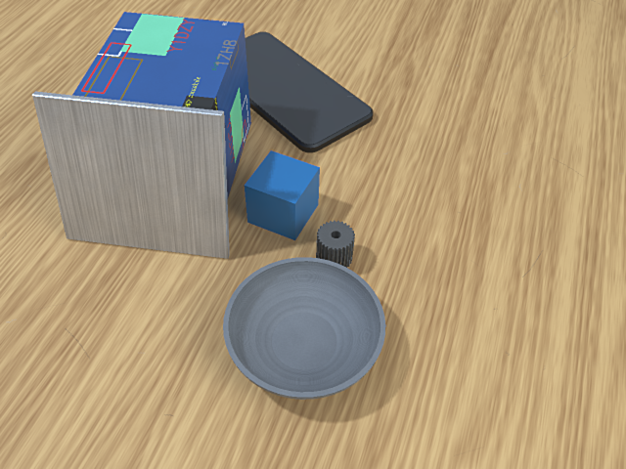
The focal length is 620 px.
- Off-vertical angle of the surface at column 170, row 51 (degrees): 90°
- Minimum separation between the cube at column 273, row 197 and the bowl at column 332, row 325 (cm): 3 cm
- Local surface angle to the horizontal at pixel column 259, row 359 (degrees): 30°
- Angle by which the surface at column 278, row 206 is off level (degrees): 90°
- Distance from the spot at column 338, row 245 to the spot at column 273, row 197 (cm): 5 cm
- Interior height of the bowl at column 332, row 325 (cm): 2 cm
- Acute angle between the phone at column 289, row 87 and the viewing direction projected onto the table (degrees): 41°
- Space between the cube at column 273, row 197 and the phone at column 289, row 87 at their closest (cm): 4 cm
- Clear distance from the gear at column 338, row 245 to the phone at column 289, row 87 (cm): 8 cm
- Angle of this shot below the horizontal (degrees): 50°
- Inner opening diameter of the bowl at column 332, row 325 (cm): 8 cm
